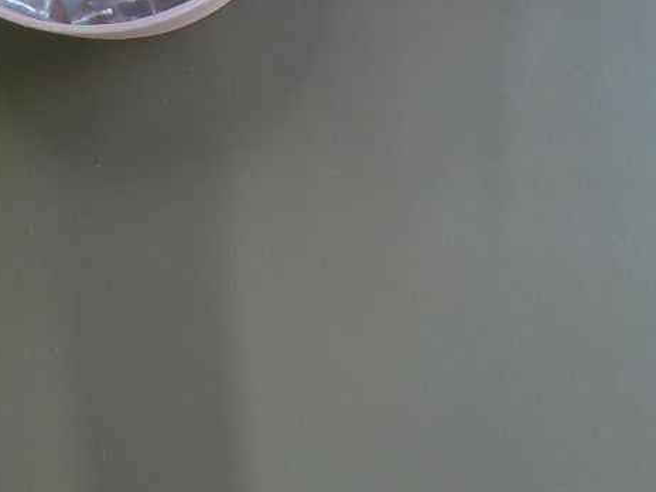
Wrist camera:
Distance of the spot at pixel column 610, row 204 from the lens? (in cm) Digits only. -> 37.5
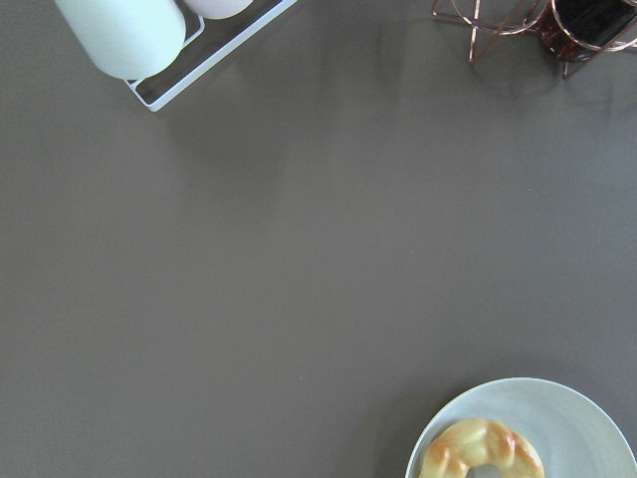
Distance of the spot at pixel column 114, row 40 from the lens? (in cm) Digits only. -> 30.7
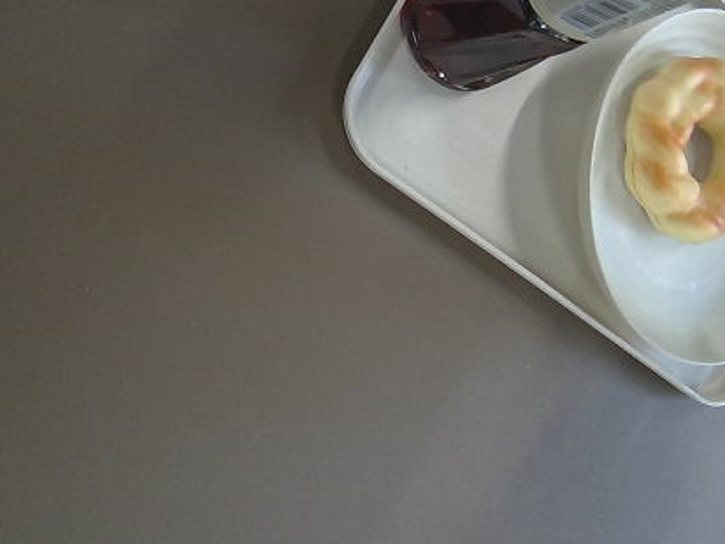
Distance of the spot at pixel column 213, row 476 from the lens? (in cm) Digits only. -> 37.5
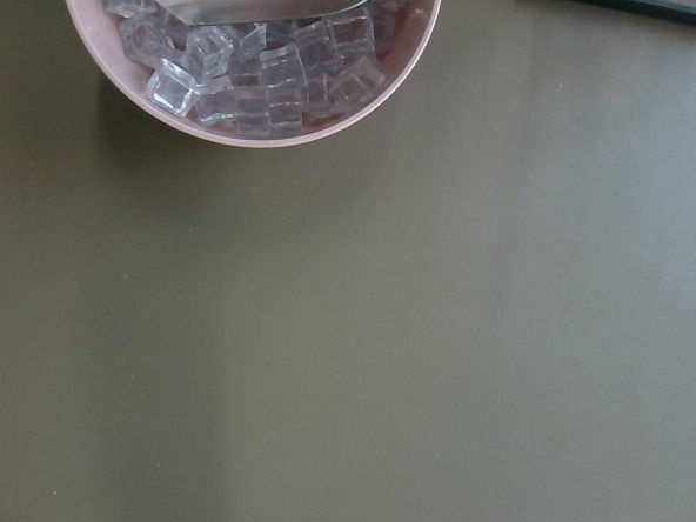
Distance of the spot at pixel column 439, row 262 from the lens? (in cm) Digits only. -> 39.6
